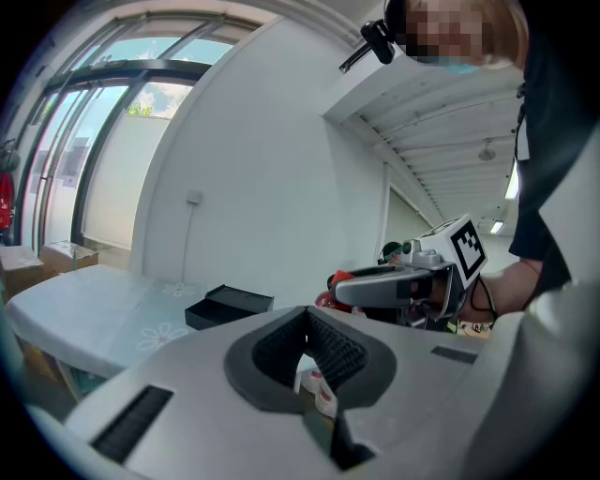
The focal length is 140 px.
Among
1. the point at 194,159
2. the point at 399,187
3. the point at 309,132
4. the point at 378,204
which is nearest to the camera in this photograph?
the point at 194,159

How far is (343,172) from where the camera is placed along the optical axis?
4.477ft

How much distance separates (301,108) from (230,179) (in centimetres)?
103.7

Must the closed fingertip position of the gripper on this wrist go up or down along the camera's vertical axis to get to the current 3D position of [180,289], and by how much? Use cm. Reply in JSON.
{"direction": "down", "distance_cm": 20.2}

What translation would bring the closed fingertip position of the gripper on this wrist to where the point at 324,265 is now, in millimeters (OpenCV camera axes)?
(205, 206, 1173)

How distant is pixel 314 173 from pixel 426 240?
1.200 metres

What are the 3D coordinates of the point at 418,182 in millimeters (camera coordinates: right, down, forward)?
(2228, -1062, 2149)

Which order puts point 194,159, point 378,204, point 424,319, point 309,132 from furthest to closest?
point 378,204 → point 309,132 → point 194,159 → point 424,319

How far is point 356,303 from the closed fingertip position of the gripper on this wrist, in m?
0.052

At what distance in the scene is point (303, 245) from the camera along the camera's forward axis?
3.833ft

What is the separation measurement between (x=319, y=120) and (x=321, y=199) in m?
0.869

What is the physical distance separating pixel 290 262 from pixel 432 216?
4012 mm

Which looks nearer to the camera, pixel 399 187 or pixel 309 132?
pixel 309 132

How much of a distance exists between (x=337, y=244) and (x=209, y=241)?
1.089 metres

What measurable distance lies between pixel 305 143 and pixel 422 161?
6.530 ft

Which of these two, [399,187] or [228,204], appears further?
[399,187]

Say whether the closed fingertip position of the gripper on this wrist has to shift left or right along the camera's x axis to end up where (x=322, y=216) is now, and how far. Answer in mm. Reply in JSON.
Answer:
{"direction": "right", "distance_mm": 182}

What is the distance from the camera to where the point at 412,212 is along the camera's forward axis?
260.8 centimetres

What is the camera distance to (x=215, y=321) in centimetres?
42.3

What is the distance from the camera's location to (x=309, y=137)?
116.8cm

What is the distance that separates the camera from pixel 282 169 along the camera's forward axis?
1.060 metres

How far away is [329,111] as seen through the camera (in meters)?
1.133

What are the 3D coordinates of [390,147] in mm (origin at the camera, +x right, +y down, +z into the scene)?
(1277, -1303, 1640)

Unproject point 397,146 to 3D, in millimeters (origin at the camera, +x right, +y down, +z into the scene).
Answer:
(1384, -1315, 1597)

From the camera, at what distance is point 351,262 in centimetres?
144.9

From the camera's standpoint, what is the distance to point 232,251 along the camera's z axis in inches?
35.78
